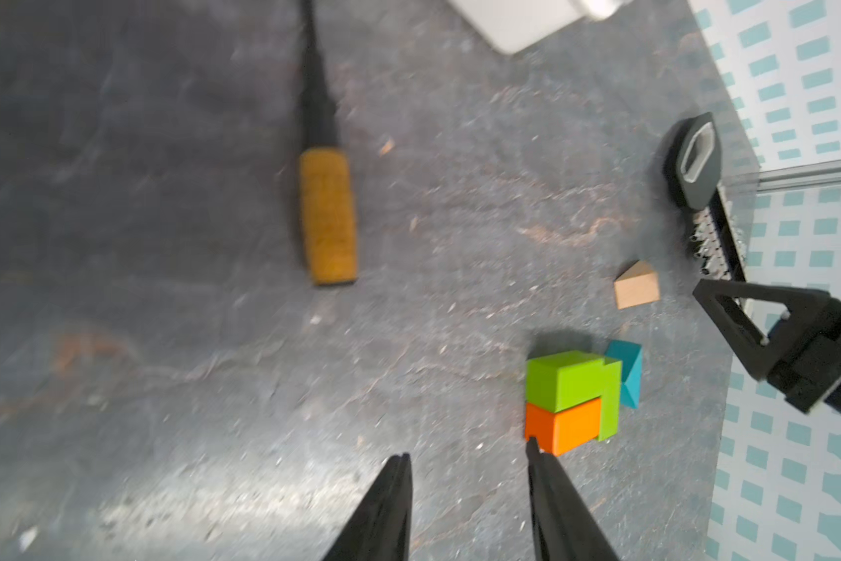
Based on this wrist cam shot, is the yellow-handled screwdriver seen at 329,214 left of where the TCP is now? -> Yep.
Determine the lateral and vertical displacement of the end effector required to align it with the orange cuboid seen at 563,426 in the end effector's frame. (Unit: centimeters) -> Right: 7cm, down: 10cm.
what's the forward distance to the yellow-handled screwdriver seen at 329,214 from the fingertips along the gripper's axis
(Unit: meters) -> Around 0.08m.
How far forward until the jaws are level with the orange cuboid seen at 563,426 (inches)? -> Around 4in.
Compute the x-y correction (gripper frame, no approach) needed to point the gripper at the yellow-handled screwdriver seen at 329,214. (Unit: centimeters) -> Left: 6cm, up: 5cm.
